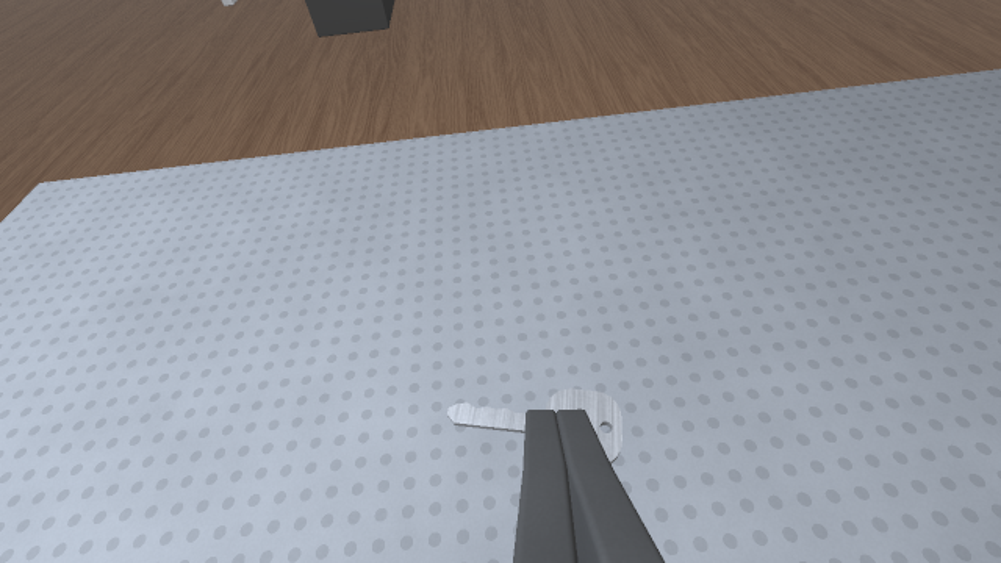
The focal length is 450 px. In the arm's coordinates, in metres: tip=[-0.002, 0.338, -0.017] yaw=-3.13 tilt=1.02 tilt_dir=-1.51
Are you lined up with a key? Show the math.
Key: at (562, 399)
Where the gripper would land if lowered vertically: (554, 468)
Error right in the image ~ 0.004 m
Error up in the image ~ 0.022 m
Image right, in the arm's axes = (cos(yaw), sin(yaw)) = (cos(-3.13), sin(-3.13)) = (-1.000, -0.012)
Image up, in the arm's axes = (-sin(yaw), cos(yaw)) = (0.012, -1.000)
Move = error right * image right + error up * image up = 0.004 * (-1.000, -0.012) + 0.022 * (0.012, -1.000) = (-0.004, -0.022) m
New position = tip + move = (-0.002, 0.338) + (-0.004, -0.022) = (-0.006, 0.316) m
Distance to move = sqrt((-0.004)**2 + (-0.022)**2) = 0.022 m
Lined up (within 0.02 m)? 0.022 >= 0.02, so no
